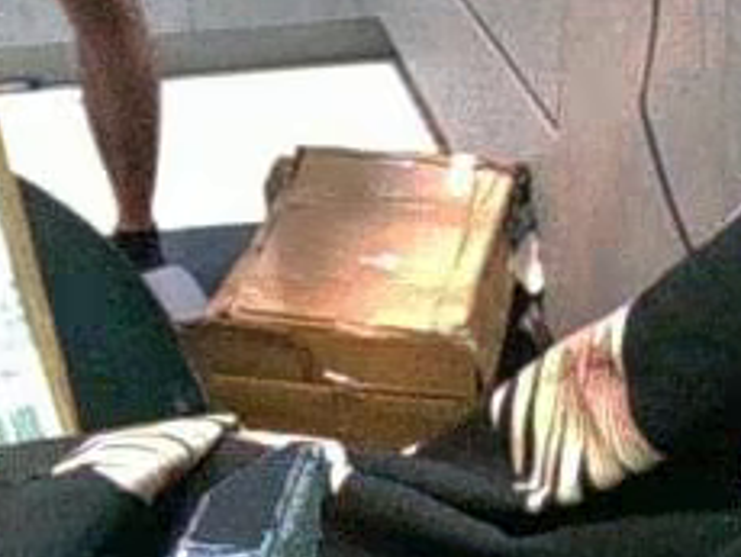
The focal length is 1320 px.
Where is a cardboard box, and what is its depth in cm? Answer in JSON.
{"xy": [352, 326], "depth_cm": 112.3}
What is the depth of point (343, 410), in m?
1.155
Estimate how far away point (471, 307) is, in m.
1.139
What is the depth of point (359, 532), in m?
0.299
